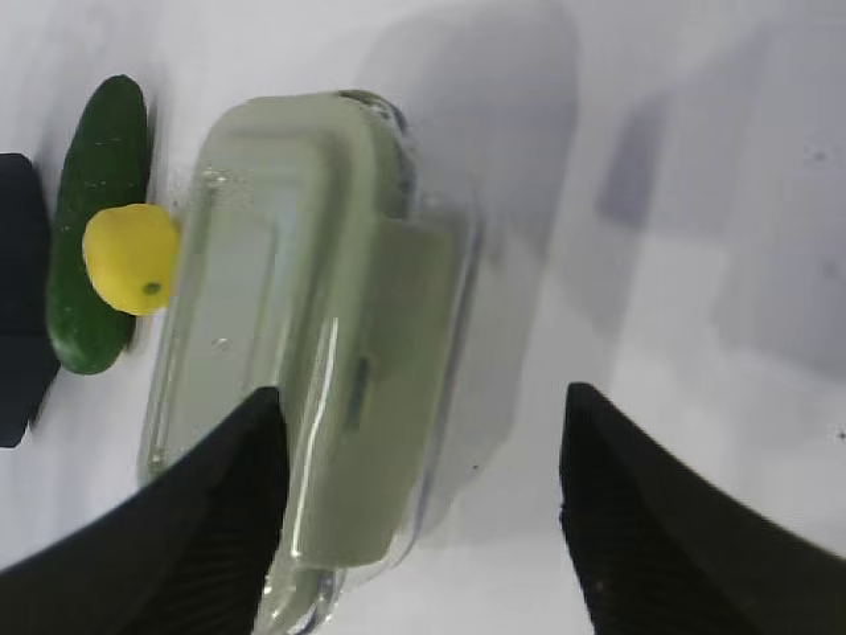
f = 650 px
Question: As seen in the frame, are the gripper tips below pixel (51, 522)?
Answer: Nope

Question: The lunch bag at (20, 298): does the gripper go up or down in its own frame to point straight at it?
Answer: Down

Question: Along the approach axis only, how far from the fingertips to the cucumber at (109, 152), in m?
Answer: Approx. 0.271 m

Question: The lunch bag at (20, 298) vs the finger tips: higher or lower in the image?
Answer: Higher

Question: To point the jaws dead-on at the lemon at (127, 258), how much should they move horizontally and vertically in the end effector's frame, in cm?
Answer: 13.3 cm to the left, then 3.8 cm down

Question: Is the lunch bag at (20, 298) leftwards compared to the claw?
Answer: Yep

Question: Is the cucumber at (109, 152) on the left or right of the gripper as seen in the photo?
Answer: Left

